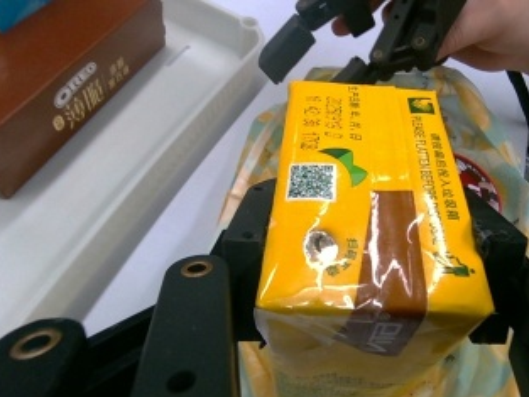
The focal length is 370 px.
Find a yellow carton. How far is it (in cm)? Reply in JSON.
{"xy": [376, 296], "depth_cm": 6.8}
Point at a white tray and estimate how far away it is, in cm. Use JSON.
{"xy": [49, 240], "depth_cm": 23.2}
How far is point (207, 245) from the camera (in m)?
0.256
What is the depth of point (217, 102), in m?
0.287
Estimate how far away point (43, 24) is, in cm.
24.7
